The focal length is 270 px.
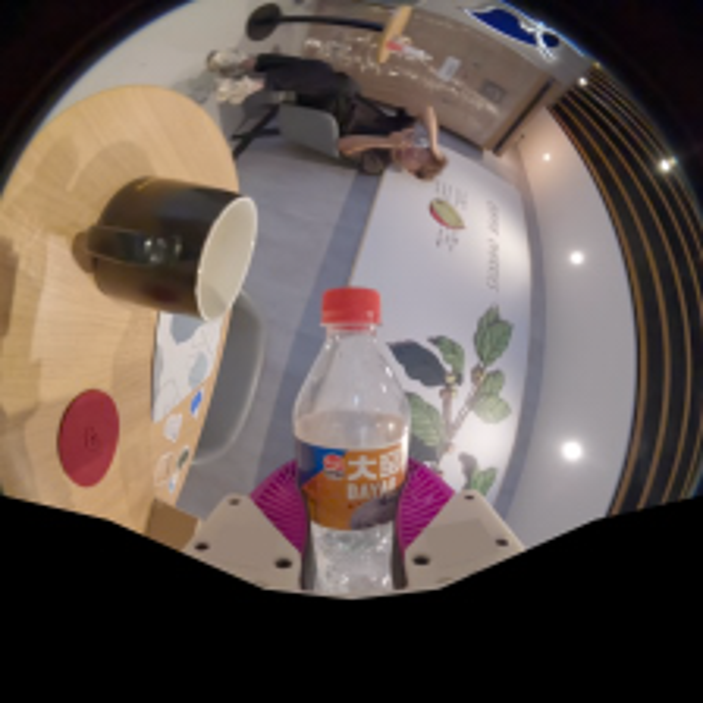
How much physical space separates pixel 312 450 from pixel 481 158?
8.639 ft

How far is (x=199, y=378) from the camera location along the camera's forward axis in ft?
1.350

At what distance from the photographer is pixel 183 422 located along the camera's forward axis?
373 millimetres

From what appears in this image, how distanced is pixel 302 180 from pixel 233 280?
1.591m

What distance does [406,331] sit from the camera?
1.336 m

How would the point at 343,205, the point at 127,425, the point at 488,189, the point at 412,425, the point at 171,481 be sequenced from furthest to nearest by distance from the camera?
the point at 488,189 → the point at 343,205 → the point at 412,425 → the point at 171,481 → the point at 127,425

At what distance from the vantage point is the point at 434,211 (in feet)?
4.924

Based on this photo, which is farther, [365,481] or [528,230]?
[528,230]

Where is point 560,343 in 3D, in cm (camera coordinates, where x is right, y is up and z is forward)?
(136.4, 4.4, 141.1)

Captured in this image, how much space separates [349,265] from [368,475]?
53.46 inches

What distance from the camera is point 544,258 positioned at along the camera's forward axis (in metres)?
1.664

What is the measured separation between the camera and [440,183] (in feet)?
5.133

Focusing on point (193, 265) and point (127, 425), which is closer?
point (193, 265)

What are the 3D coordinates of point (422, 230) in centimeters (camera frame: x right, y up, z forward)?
(40.9, 69.6, 145.6)

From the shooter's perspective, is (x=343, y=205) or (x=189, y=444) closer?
(x=189, y=444)

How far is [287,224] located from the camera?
4.467ft

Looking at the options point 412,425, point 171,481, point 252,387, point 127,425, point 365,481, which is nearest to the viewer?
point 365,481

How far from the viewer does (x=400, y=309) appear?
1.350 meters

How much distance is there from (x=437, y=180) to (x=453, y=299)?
911 mm

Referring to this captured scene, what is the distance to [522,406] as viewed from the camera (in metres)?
1.407

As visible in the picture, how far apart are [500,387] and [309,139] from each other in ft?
6.034

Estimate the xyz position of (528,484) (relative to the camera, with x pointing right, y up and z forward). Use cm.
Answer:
(109.5, -83.2, 127.4)

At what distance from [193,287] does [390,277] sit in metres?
1.321
